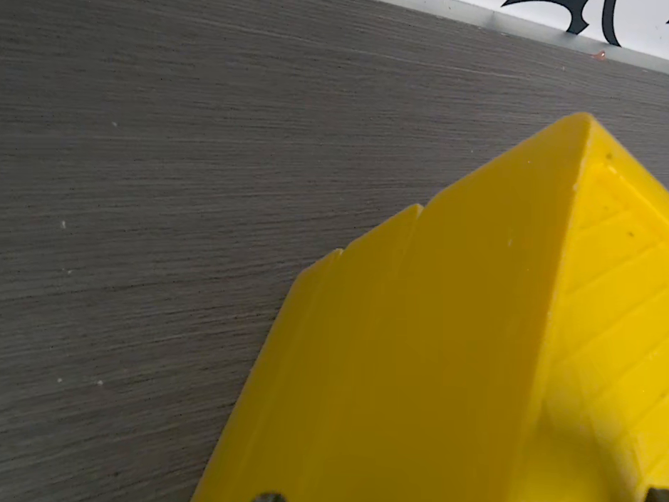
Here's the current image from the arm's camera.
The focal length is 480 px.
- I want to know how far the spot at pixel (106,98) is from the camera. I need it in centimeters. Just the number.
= 29.2
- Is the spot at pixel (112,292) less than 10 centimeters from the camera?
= no
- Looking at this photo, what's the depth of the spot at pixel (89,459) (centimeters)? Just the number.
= 25.4
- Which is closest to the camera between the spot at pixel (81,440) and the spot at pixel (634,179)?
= spot at pixel (634,179)
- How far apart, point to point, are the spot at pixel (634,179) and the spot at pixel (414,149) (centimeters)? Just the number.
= 26.0
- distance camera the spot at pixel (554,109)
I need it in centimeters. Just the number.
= 42.4
